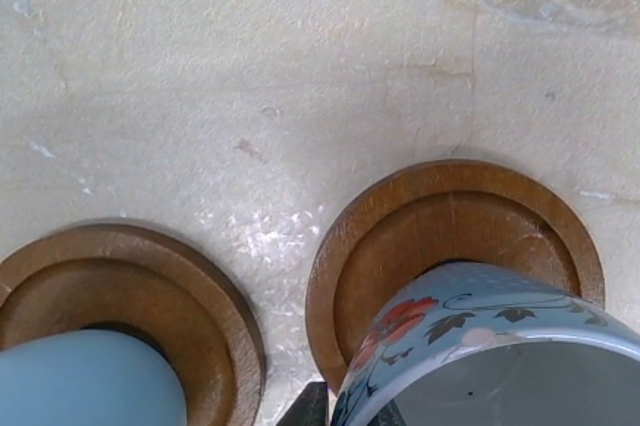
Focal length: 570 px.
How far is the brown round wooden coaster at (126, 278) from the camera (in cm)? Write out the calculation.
Real size ≈ 10.3 cm
Edge pixels: (4, 261), (256, 408)
Apparent size = √((256 − 4)² + (408 − 261)²) = 292 px
Depth = focal length × real size / apparent size = 570 × 10.3 / 292 = 20.1 cm
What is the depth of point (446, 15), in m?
0.187
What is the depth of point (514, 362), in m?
0.204
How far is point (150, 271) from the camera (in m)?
0.203
